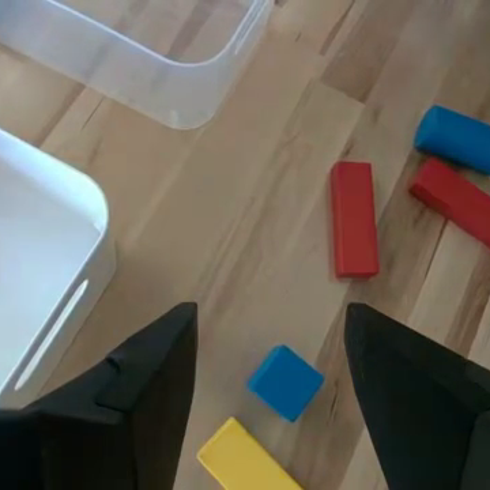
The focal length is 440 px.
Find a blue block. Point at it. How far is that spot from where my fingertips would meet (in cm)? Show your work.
Where the fingertips would meet: at (279, 326), depth ≈ 11.0 cm
Blue block: at (285, 381), depth ≈ 24.1 cm
Forward = object depth - fingertip depth = 24.1 - 11.0 = 13.1 cm
Right of the fingertips ≈ 1.5 cm
Down from the fingertips ≈ 5.3 cm
Straight-line distance = sqrt(forward^2 + right^2 + down^2) = sqrt(13.1^2 + 1.5^2 + 5.3^2) = 14.2 cm
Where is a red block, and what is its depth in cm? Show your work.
Location: (443, 188)
Edge pixels: (456, 222), (478, 189)
Size in the image = sqrt((478 - 456)^2 + (222 - 189)^2) = 40 px
Actual size ≈ 2.7 cm
Depth = focal length * actual size / size in the image = 440 * 2.7 / 40 = 29.7 cm
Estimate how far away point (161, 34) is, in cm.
32.4
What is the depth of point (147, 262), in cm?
28.1
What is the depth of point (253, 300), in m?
0.281
